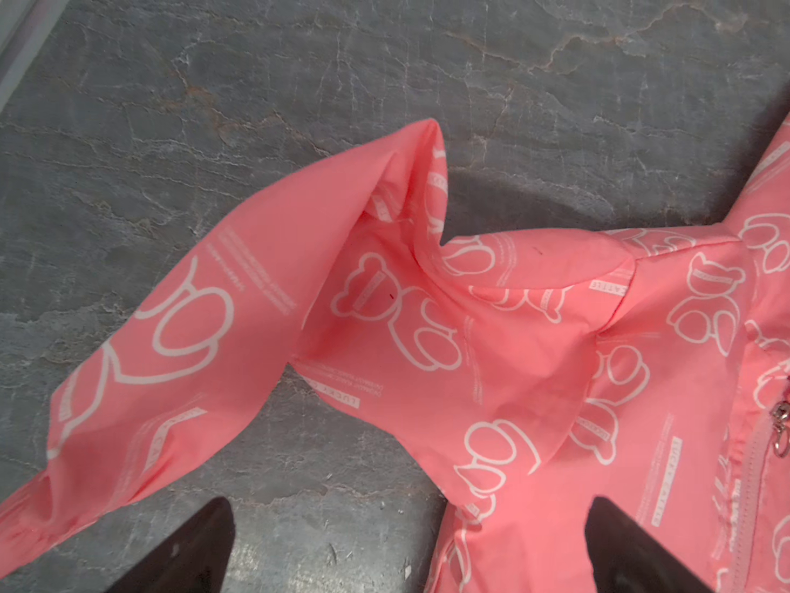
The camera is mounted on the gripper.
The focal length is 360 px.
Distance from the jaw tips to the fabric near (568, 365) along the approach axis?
10.0 cm

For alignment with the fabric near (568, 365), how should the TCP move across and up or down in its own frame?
8.8 cm to the right; 2.2 cm down

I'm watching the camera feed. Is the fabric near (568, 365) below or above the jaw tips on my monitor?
above

